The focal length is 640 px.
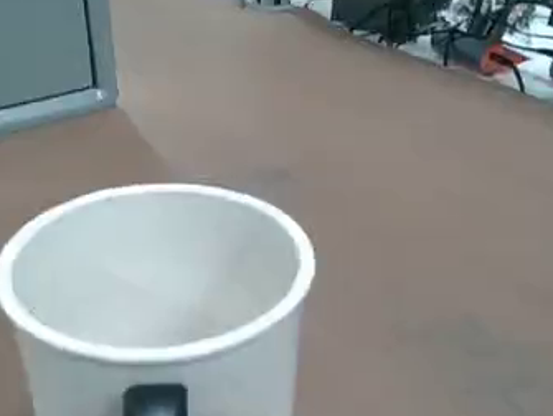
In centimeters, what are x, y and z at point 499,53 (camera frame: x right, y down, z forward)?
(23.2, -16.0, 70.7)

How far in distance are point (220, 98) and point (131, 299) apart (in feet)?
1.231

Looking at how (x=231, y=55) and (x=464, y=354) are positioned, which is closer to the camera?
(x=464, y=354)

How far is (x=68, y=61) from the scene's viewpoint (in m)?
0.525

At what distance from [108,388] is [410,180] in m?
0.328

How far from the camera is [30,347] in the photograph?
0.520ft

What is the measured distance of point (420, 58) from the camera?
2.388 ft

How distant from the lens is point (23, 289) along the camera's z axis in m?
0.184

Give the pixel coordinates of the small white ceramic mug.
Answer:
[155, 344]

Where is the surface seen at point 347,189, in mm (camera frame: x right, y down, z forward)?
(46, -12, 432)

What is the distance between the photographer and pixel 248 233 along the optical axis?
0.222 metres

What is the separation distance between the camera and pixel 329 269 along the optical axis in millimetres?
343

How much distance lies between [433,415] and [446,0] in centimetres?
78.3

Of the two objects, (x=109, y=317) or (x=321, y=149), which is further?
(x=321, y=149)

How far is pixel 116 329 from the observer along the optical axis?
0.240 m

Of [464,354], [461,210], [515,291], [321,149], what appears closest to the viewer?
[464,354]

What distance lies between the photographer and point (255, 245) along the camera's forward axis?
0.724 ft

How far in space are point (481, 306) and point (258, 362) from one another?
187 mm
